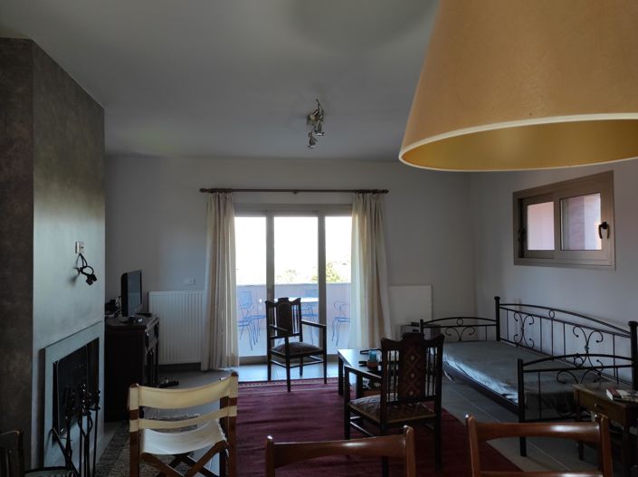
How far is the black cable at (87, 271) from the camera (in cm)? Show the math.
Endpoints: (77, 255), (96, 281)
Physical size ≈ 23.8 cm
Size in the image = √((96 - 77)² + (281 - 255)²) = 32 px
Focal length ≈ 460 px
Depth = focal length × physical size / size in the image = 460 × 23.8 / 32 = 342.1 cm
